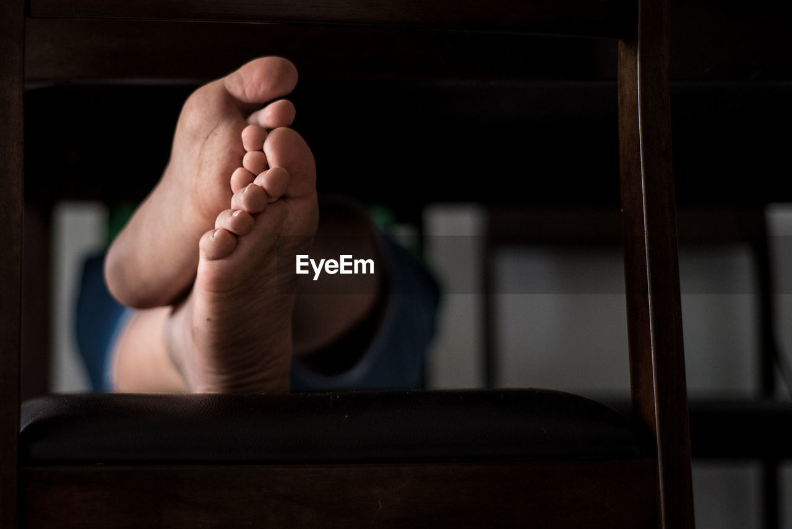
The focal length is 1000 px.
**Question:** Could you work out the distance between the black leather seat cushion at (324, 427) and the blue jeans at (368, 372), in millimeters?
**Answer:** Roughly 405 millimeters.

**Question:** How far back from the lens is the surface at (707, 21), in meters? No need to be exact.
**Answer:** Roughly 0.79 meters.

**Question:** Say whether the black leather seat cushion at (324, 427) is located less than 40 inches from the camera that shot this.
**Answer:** Yes.

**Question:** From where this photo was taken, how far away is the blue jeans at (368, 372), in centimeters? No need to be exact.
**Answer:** Roughly 99 centimeters.

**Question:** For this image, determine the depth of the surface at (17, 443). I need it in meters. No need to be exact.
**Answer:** Roughly 0.57 meters.

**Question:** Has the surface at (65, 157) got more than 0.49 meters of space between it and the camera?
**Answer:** Yes.

